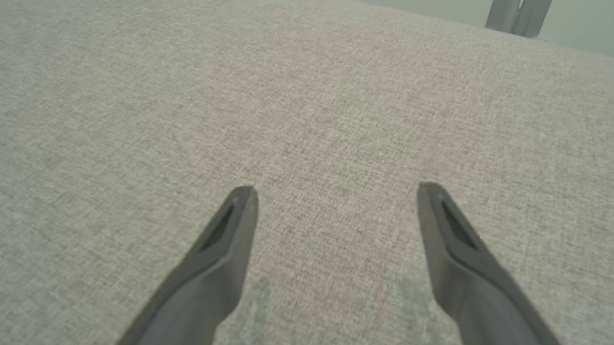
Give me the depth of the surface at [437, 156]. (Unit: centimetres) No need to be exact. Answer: Around 17 cm.
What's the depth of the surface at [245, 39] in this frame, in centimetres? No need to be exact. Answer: Close to 25 cm.
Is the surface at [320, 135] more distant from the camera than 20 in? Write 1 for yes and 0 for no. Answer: 0
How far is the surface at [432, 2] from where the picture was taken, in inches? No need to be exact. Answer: The camera is 23 in from the surface at [432, 2].
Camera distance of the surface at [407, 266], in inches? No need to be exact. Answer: I'd estimate 5 in.
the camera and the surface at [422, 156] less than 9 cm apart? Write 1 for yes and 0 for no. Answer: 0
